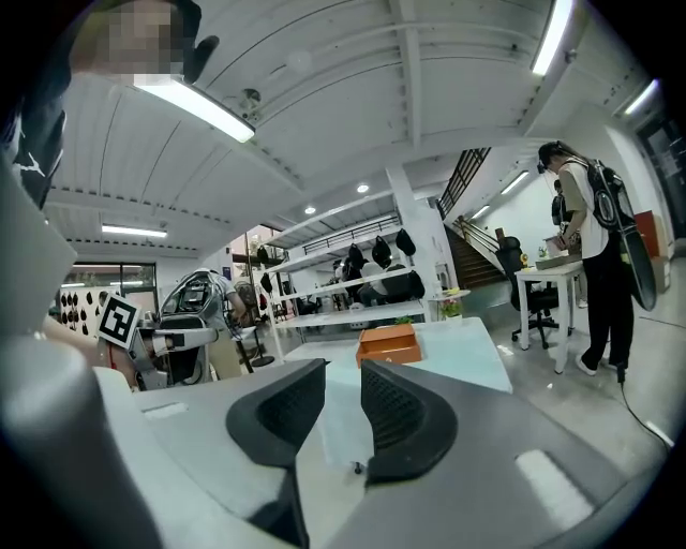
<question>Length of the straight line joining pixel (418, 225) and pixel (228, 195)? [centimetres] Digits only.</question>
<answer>298.7</answer>
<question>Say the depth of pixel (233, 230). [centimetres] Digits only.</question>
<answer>315.5</answer>
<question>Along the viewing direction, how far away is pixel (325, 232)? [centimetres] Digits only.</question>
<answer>241.0</answer>
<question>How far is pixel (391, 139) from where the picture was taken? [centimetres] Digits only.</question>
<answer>189.4</answer>
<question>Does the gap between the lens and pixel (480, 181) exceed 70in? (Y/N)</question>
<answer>Y</answer>
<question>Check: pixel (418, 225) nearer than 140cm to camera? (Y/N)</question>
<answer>N</answer>
